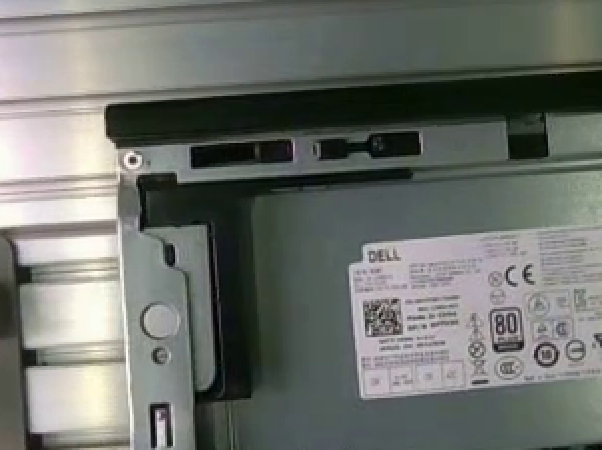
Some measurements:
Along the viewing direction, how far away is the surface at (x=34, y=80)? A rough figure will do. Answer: 37 centimetres
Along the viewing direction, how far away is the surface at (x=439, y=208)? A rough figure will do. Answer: 22 centimetres
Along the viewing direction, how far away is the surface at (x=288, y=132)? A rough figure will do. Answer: 21 centimetres
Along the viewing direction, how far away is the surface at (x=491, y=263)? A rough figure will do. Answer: 22 centimetres
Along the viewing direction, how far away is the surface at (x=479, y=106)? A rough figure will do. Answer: 21 centimetres
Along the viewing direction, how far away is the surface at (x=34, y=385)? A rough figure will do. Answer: 37 centimetres
